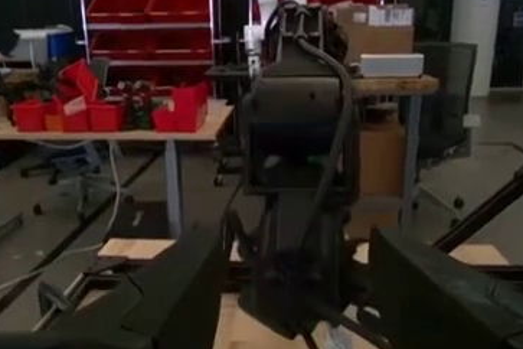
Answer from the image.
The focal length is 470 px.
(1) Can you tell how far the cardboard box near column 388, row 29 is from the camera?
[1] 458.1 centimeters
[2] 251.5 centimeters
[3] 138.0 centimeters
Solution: 2
